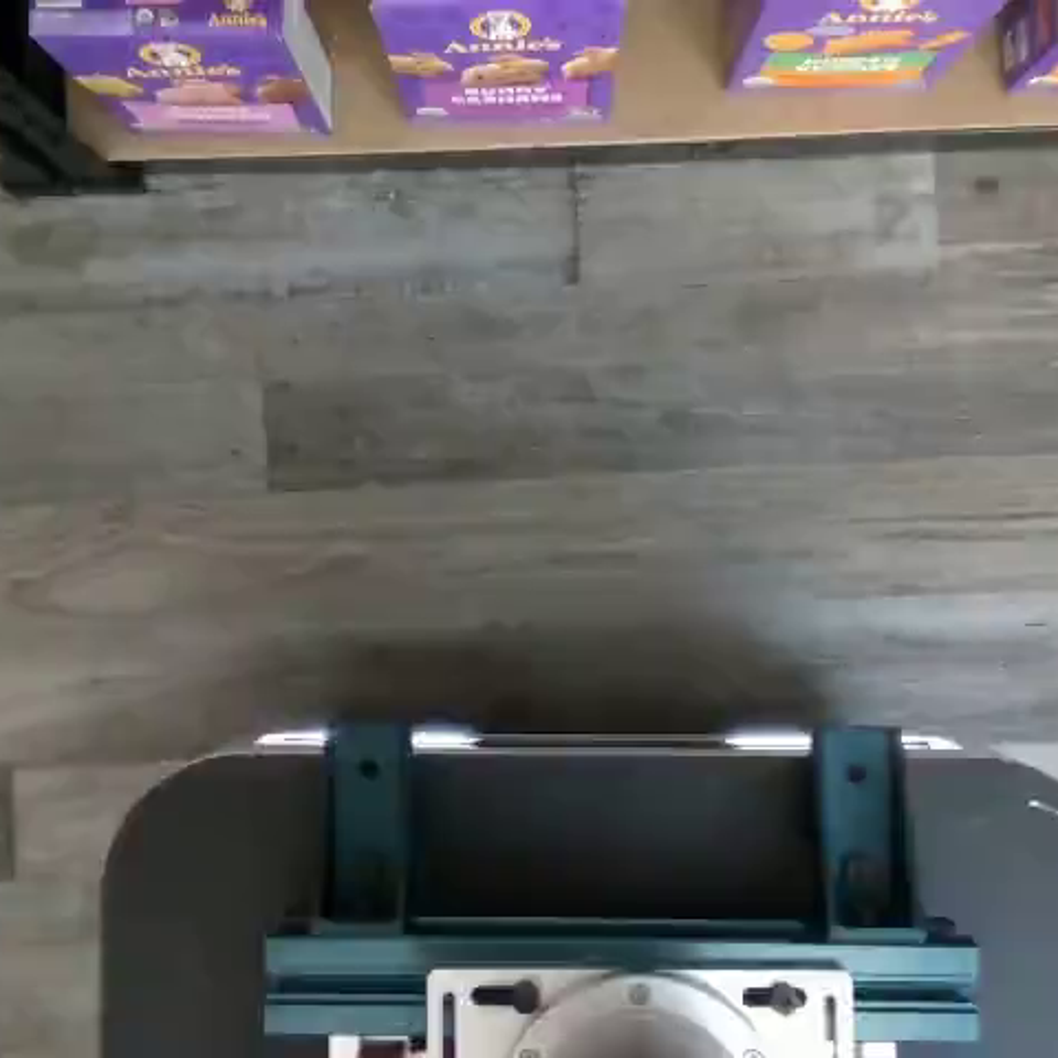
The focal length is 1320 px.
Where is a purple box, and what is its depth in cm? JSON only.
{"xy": [175, 65], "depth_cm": 77.0}
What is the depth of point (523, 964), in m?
0.577
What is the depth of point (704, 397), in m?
0.983
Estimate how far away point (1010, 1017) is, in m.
0.641
